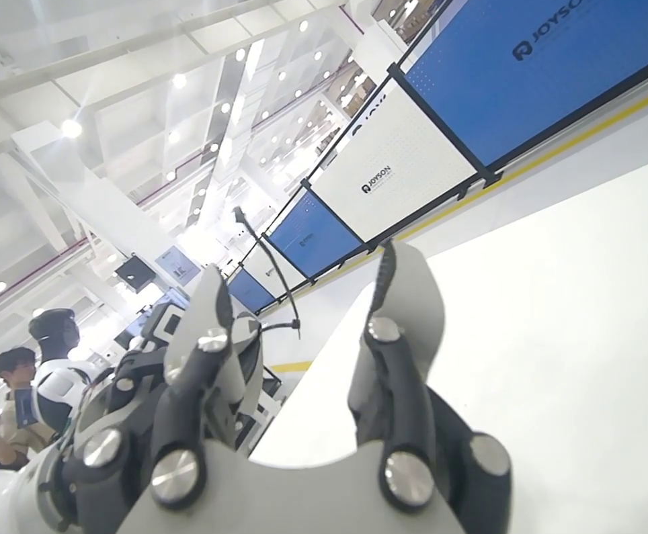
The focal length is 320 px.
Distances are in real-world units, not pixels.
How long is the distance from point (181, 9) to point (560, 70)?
6.727m

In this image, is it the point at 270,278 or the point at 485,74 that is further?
the point at 270,278

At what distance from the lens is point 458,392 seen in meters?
0.309

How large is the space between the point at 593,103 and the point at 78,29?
6.771m

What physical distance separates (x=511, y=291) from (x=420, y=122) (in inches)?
90.08

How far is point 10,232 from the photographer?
550.7cm

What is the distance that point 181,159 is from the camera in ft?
24.330

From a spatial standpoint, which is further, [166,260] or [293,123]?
[293,123]

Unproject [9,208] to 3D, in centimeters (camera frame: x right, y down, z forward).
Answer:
(-587.7, -109.2, 517.3)

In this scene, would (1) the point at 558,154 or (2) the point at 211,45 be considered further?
(2) the point at 211,45

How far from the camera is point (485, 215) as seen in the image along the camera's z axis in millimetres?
1952

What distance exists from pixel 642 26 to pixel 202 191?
7656mm

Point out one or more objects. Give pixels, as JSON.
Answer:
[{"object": "zip tie", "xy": [271, 260]}]

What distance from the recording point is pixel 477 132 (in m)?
2.203

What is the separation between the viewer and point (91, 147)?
215.44 inches

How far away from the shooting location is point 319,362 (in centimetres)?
61.0

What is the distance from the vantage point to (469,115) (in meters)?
2.160

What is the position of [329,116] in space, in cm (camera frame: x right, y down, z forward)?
(14.6, -398.6, 815.3)
